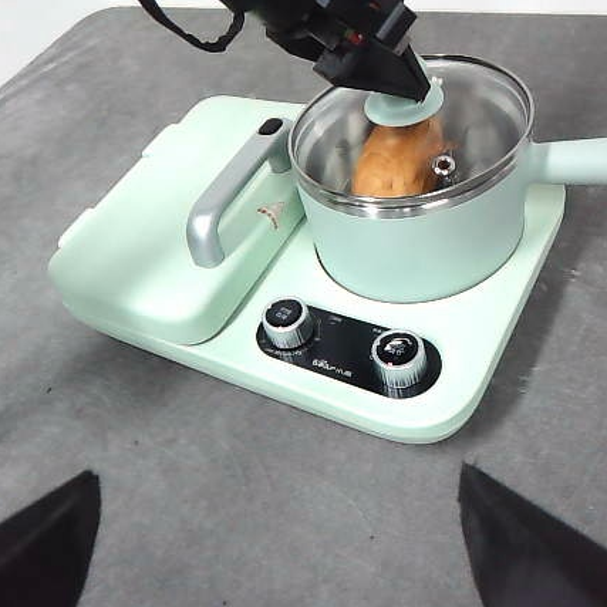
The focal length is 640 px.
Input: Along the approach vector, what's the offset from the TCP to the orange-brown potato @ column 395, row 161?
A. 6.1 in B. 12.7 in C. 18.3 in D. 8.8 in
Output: B
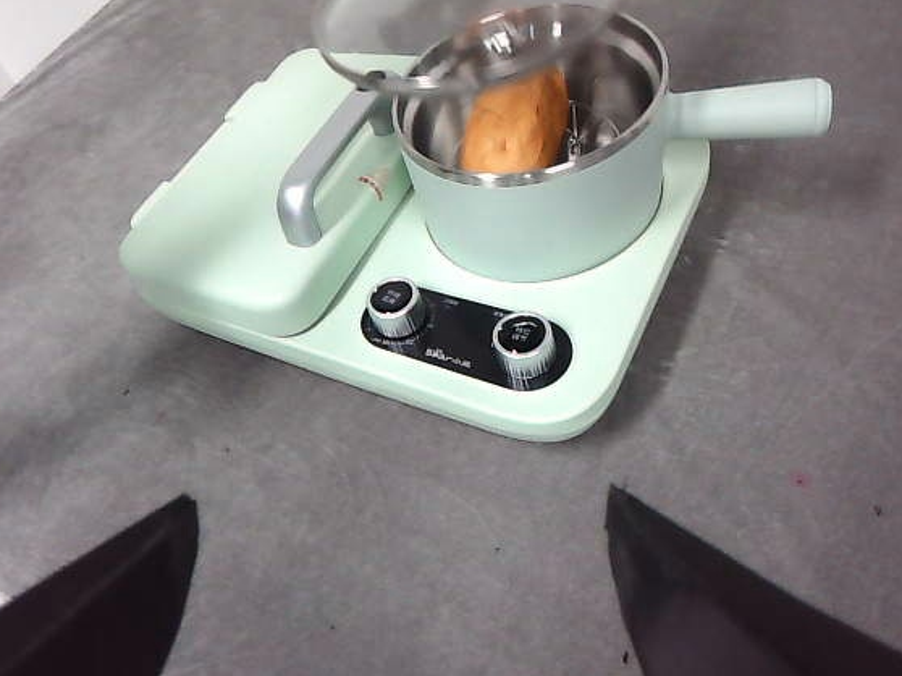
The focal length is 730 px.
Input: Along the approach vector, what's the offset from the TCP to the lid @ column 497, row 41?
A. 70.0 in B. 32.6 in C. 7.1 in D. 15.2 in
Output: D
